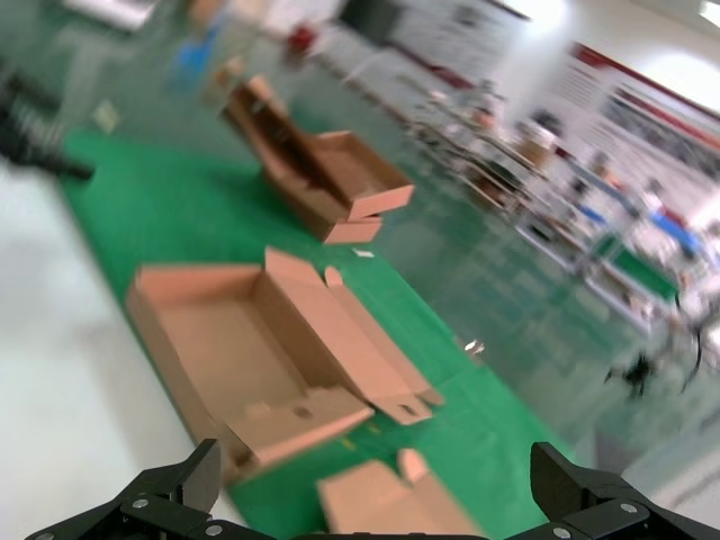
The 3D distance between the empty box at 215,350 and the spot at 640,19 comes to 219 inches.
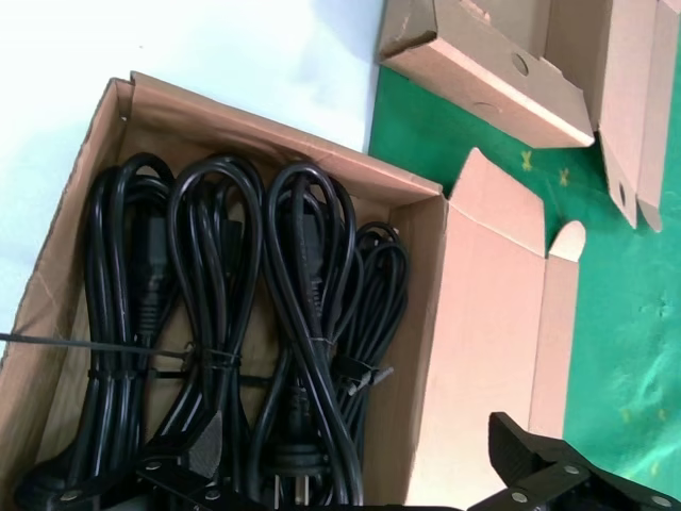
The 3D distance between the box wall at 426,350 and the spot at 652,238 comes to 14 inches.
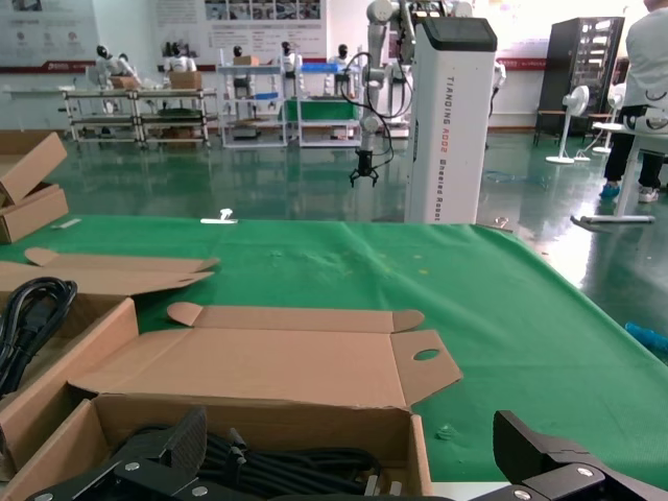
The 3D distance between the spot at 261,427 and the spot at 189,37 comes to 283 inches.
